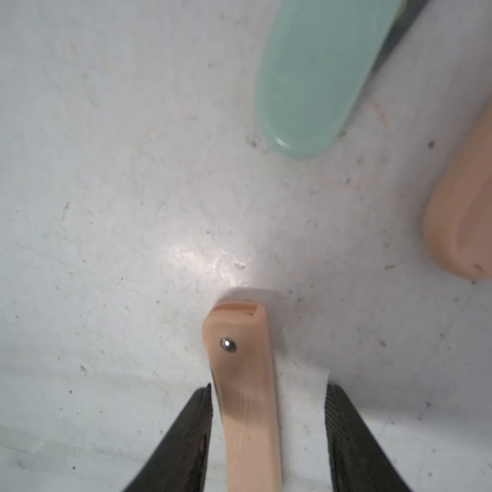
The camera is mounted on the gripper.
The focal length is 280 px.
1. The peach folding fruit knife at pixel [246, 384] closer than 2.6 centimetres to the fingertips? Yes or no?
Yes.
